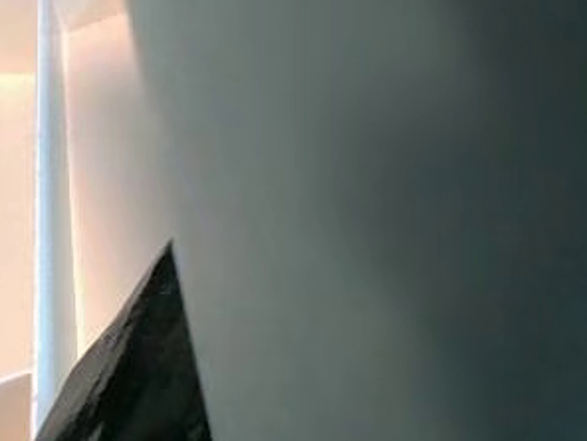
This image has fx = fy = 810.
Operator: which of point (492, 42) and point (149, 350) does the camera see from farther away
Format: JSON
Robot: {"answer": "point (149, 350)"}
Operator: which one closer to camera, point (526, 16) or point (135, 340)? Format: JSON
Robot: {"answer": "point (526, 16)"}
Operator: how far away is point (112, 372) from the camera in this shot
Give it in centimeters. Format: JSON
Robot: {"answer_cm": 7.0}
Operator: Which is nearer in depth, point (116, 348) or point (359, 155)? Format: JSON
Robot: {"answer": "point (359, 155)"}
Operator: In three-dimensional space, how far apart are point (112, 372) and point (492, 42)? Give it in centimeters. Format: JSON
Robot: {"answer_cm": 4.2}
